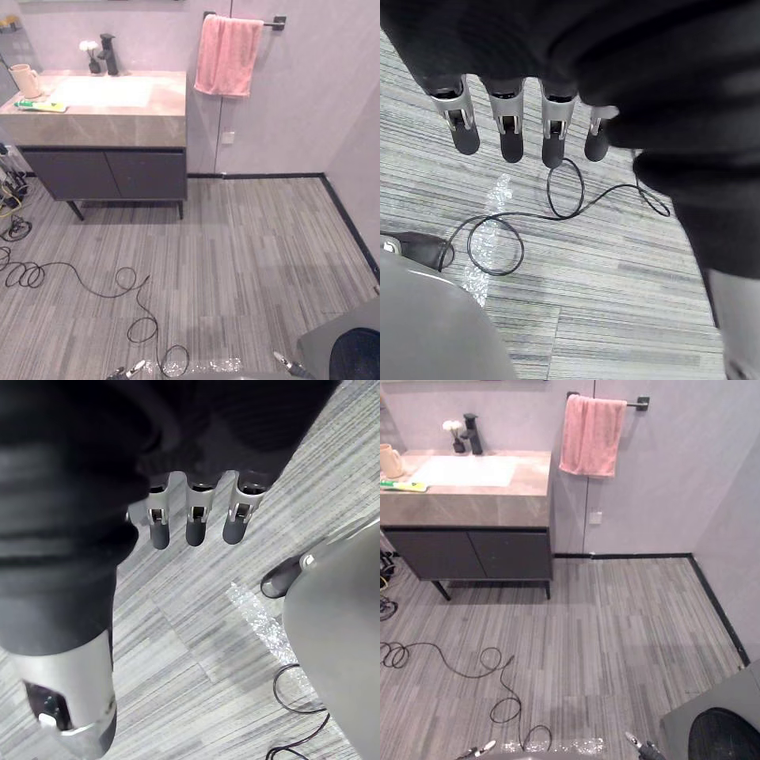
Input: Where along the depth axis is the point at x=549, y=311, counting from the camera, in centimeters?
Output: approximately 65.9cm
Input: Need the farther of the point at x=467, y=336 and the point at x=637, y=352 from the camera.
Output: the point at x=637, y=352
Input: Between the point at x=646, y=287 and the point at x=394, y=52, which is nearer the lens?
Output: the point at x=394, y=52
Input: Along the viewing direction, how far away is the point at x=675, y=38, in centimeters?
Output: approximately 4.5cm
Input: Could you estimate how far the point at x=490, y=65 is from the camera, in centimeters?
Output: approximately 8.2cm
